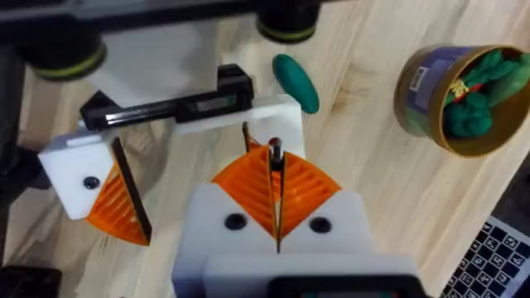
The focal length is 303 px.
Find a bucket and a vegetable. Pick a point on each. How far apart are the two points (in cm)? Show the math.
Bucket: at (422, 91), depth ≈ 38.4 cm
Vegetable: at (296, 83), depth ≈ 36.9 cm
Gap in the image plane ≈ 16.2 cm
Depth gap = 38.4 - 36.9 = 1.5 cm
Straight-line distance = sqrt(gap in the image plane^2 + depth gap^2) = sqrt(16.2^2 + 1.5^2) = 16.3 cm
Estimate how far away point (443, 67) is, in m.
0.366
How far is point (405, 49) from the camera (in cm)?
42.1
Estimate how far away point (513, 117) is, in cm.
40.1
